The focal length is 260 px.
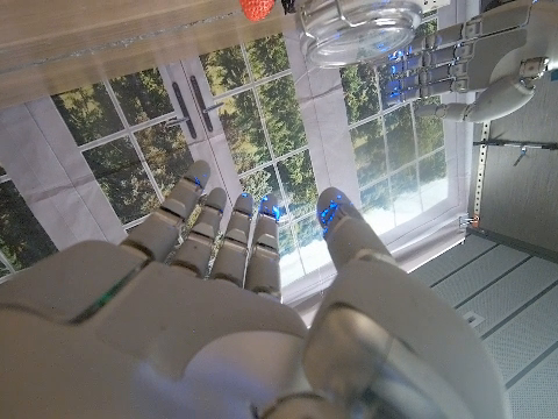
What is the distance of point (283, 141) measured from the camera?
752 mm

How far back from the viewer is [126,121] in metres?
0.577

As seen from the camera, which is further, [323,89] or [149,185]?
[323,89]

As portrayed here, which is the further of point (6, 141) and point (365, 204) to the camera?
point (365, 204)

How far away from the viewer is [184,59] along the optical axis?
0.595 m

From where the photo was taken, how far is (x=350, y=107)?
2.674ft

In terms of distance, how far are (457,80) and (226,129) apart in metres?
0.479

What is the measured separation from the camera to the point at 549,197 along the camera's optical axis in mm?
1831

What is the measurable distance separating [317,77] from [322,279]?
1.983ft

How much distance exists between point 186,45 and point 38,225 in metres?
0.502

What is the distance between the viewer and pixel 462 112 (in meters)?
0.390

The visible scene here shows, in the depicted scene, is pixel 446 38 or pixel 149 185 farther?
pixel 149 185

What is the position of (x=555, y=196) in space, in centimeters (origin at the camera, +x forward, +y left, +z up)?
(180.6, -171.1, 7.2)

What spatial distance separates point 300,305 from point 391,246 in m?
0.411

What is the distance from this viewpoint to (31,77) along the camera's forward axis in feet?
1.152

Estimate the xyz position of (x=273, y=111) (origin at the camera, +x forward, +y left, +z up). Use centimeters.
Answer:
(71.9, 1.8, 24.6)

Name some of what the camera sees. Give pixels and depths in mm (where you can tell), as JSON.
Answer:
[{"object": "glass jar", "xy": [362, 29]}, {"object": "table", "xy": [31, 41], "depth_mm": 245}]

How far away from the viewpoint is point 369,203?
0.938 m
